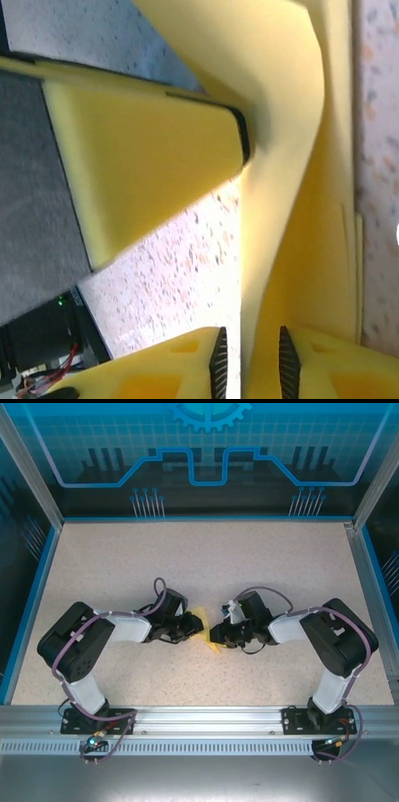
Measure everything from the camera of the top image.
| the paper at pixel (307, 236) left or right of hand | Right |
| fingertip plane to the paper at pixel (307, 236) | 0.4 inches |
